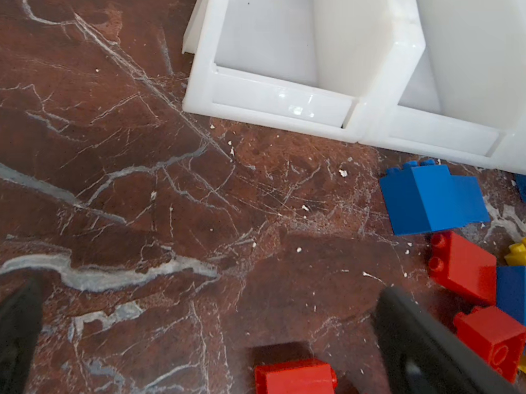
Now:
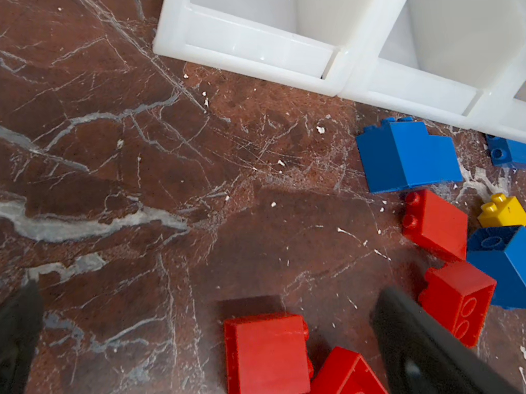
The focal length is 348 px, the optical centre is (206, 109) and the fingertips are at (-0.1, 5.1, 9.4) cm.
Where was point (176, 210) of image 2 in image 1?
[206, 258]
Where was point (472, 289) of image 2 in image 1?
[503, 337]
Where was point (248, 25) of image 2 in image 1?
[270, 83]
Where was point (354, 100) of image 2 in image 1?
[375, 145]
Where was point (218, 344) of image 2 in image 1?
[250, 391]
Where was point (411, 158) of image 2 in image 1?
[433, 203]
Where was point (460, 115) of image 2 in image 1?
[483, 157]
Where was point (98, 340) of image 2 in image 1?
[138, 386]
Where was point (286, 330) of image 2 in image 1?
[315, 379]
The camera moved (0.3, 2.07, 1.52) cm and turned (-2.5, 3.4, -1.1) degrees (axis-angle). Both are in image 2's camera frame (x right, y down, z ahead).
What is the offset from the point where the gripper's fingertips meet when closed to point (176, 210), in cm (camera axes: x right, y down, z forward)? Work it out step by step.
Same point in image 1: (206, 258)
Lens distortion: small, but non-square pixels can throw off triangulation
Depth ≈ 19.2 cm
Right of the camera ≈ -1.7 cm
Down from the camera ≈ 5.2 cm
Offset = (right, down, depth) − fingertips = (-1.7, 5.2, 19.2) − (-0.1, 5.1, 9.4) = (-1.6, 0.1, 9.8) cm
Between the fingers? no
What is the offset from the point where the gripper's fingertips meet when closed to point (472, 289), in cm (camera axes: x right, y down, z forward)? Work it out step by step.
Same point in image 1: (503, 337)
Lens distortion: small, but non-square pixels can throw off triangulation
Depth ≈ 20.1 cm
Right of the camera ≈ 15.5 cm
Down from the camera ≈ 9.8 cm
Offset = (right, down, depth) − fingertips = (15.5, 9.8, 20.1) − (-0.1, 5.1, 9.4) = (15.6, 4.7, 10.7) cm
Between the fingers? no
